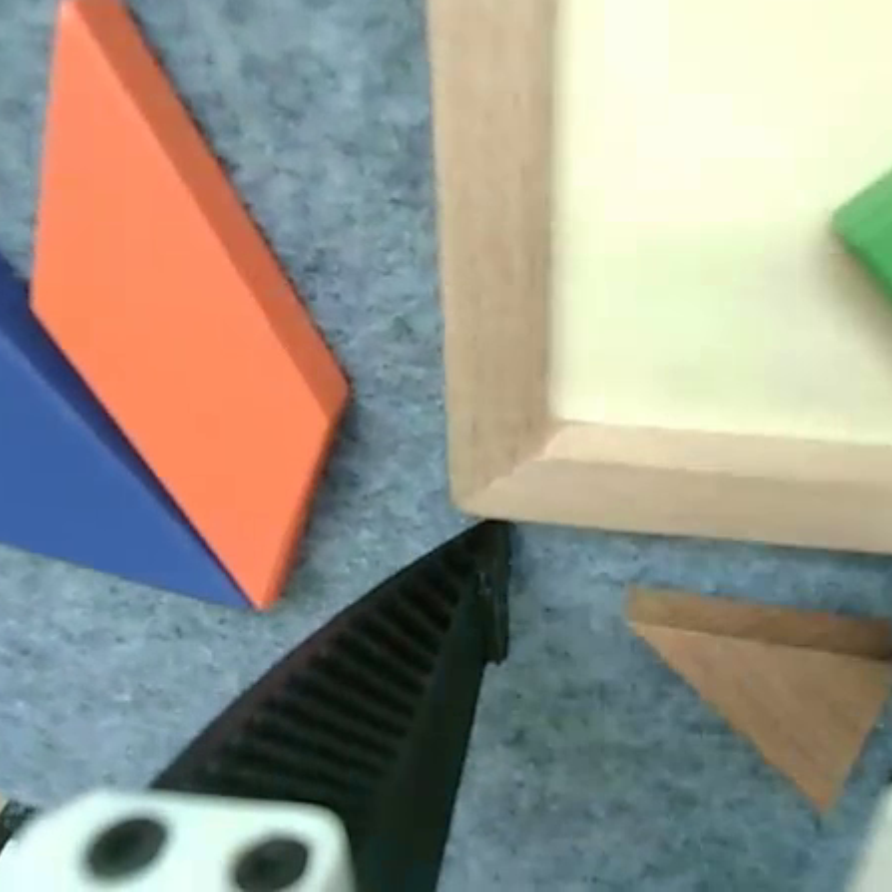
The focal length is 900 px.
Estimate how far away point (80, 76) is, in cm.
8.3
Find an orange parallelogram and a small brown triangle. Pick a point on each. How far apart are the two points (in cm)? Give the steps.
Orange parallelogram: at (162, 292), depth ~ 9.3 cm
Small brown triangle: at (801, 681), depth ~ 11.4 cm
Offset in the image plane ~ 8.5 cm
Depth offset = 11.4 - 9.3 = 2.1 cm
Straight-line distance = sqrt(offset in the image plane**2 + depth offset**2) = sqrt(8.5**2 + 2.1**2) = 8.8 cm
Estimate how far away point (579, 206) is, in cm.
8.9
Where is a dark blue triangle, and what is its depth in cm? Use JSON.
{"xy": [14, 461], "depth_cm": 10.8}
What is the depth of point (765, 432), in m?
0.100
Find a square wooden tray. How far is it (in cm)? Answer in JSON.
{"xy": [675, 362], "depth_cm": 9.7}
